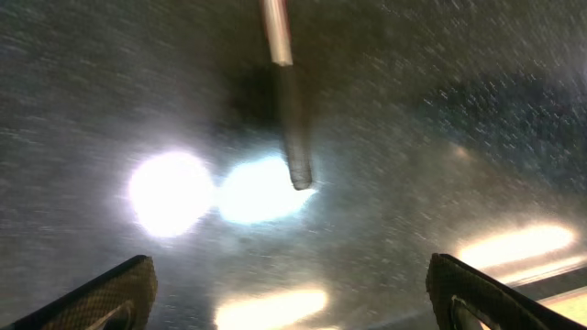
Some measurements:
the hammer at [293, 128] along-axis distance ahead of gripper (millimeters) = 110
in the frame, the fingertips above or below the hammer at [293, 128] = below
